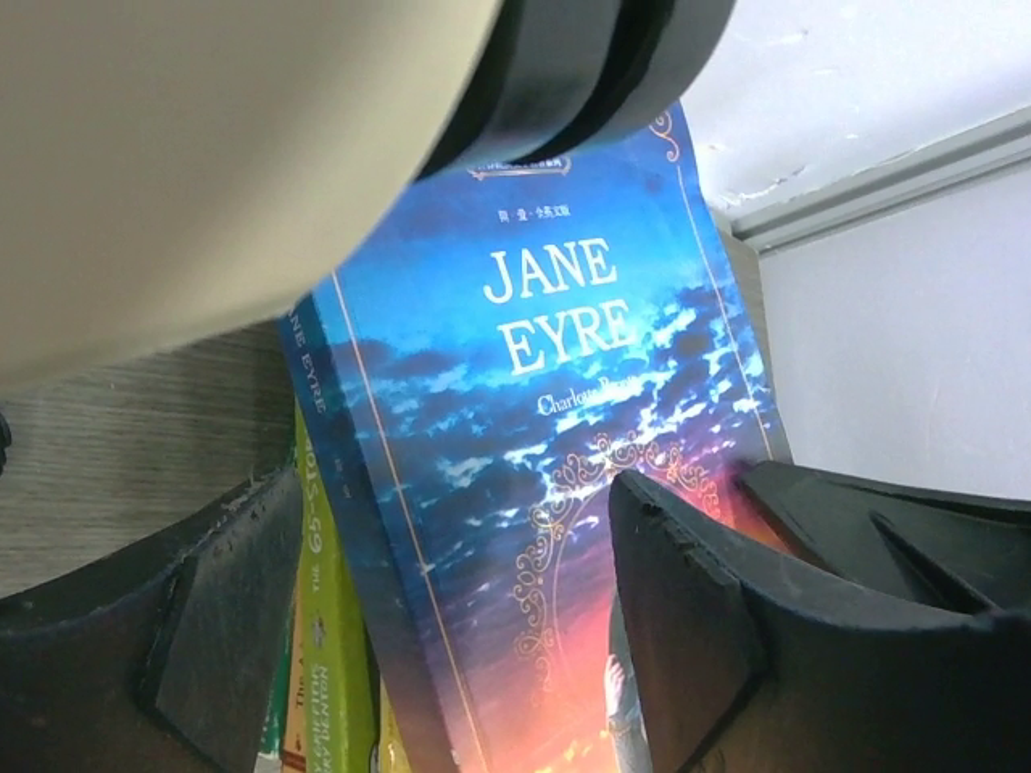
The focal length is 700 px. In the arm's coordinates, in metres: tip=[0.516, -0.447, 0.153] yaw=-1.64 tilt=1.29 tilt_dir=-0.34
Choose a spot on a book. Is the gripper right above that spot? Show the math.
Book: at (524, 350)
Where the gripper would land: (425, 479)
Offset right in the image ≈ 0.027 m
Offset up in the image ≈ 0.035 m
Image right, in the arm's axes = (cos(yaw), sin(yaw)) = (cos(-1.64), sin(-1.64)) = (-0.069, -0.998)
Image up, in the arm's axes = (-sin(yaw), cos(yaw)) = (0.998, -0.069)
Move = offset right · image right + offset up · image up = 0.027 · (-0.069, -0.998) + 0.035 · (0.998, -0.069) = (0.033, -0.029) m
New position = tip + move = (0.516, -0.447) + (0.033, -0.029) = (0.549, -0.476) m
Length of the move = √(0.033² + (-0.029)²) = 0.044 m
Lined up (within 0.02 m)? 0.044 ≥ 0.02, so no
